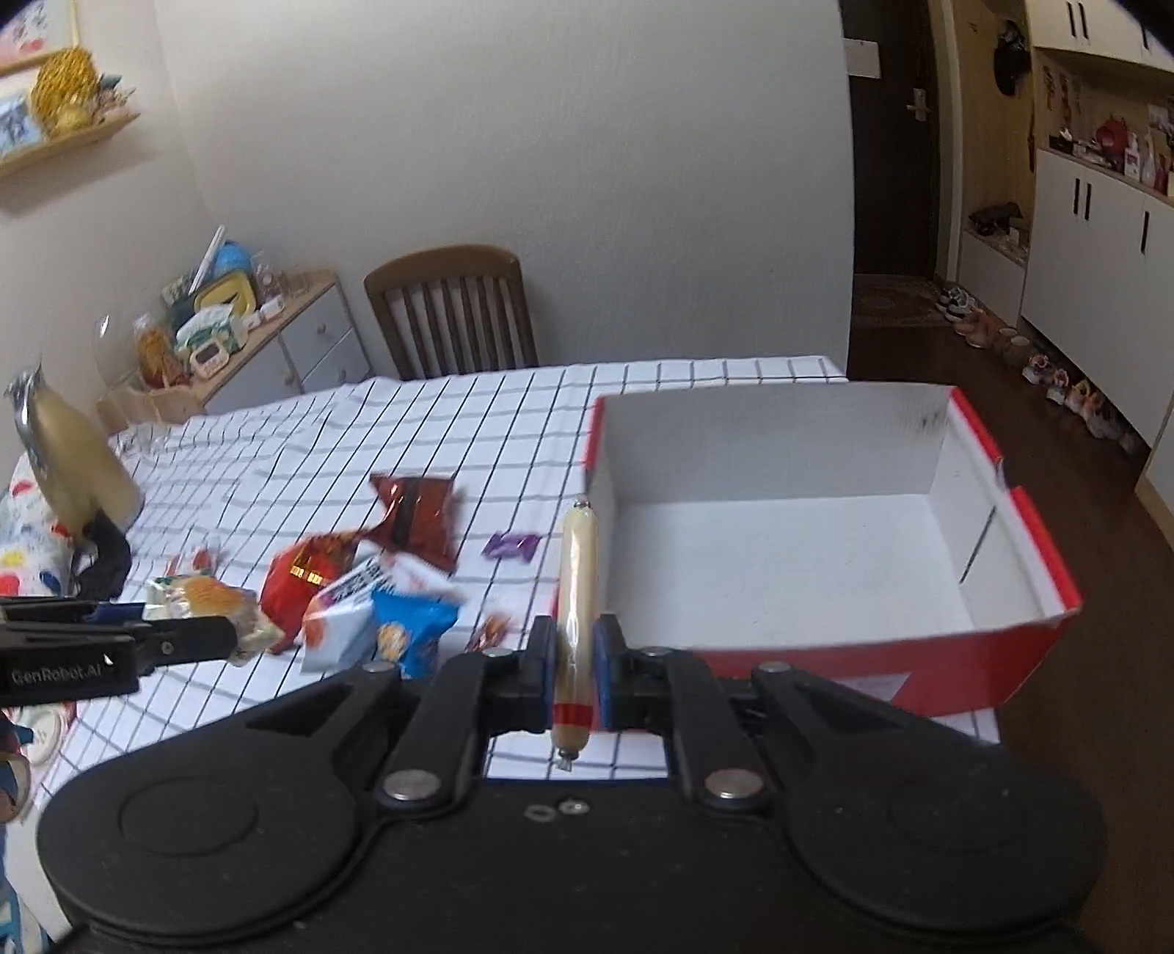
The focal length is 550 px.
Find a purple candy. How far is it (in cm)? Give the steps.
Pixel: (503, 544)
Edge pixels: (487, 542), (536, 549)
Apparent size = sqrt((536 - 487)^2 + (549 - 542)^2) = 49 px
True size ≈ 4.0 cm
Depth = focal length * true size / apparent size = 550 * 4.0 / 49 = 44.9 cm
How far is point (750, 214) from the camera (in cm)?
102.0
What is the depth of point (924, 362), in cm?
178.9
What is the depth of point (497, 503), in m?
0.469
